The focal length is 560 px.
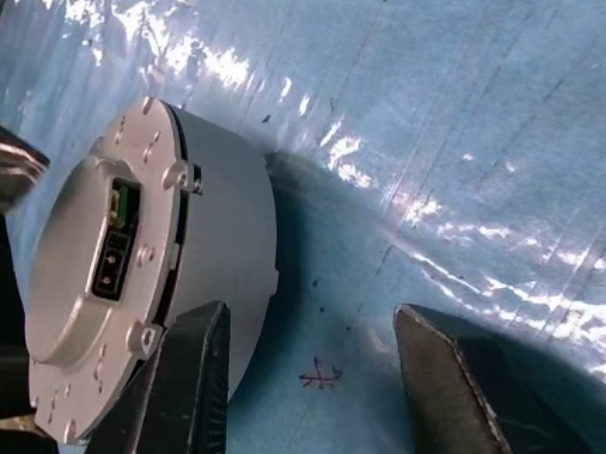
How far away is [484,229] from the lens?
103mm

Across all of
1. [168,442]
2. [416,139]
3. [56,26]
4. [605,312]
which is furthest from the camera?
[56,26]

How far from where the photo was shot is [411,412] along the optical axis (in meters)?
0.088

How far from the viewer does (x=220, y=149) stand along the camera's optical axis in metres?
0.131

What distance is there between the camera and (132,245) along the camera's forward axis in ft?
0.397

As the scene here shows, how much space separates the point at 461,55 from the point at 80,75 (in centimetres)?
28.5

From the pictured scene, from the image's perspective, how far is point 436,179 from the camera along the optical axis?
0.370 ft

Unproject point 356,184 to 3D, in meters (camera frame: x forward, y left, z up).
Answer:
(0.129, -0.012, 0.009)

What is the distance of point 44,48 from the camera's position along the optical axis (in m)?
0.455

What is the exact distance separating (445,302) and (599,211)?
0.030 metres

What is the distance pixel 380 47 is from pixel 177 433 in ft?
0.334

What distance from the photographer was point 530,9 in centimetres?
10.6

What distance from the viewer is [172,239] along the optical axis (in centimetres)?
11.4

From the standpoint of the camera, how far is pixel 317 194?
0.139 metres

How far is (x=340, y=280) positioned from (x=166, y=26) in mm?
164

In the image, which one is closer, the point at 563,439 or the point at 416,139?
the point at 563,439

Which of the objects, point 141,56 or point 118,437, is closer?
point 118,437

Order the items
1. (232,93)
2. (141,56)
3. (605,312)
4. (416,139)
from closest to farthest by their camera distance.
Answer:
(605,312), (416,139), (232,93), (141,56)

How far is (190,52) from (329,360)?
14.2cm

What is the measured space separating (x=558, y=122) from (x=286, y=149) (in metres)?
0.072

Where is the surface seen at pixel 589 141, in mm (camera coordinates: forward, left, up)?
(93, -45, 13)

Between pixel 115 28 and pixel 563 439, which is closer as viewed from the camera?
pixel 563 439

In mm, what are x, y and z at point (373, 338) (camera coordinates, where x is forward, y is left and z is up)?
(115, -14, -23)
